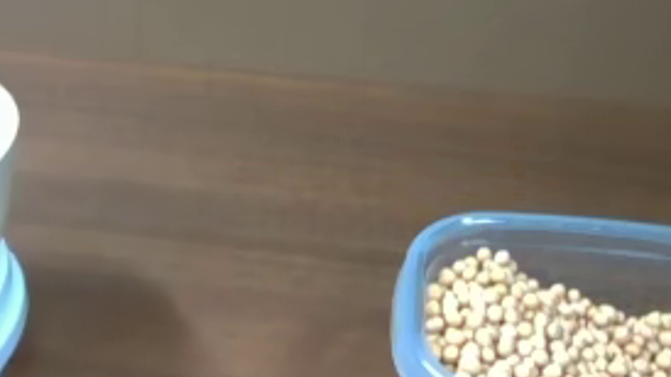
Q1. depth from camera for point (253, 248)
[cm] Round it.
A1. I'd say 44 cm.

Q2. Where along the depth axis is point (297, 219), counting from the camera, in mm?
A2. About 463 mm from the camera.

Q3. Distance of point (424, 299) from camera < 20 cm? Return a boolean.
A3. False

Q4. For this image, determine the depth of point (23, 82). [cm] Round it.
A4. I'd estimate 60 cm.

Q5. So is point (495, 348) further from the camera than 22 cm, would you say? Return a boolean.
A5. True

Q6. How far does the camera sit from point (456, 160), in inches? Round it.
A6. The camera is 21 in from point (456, 160).

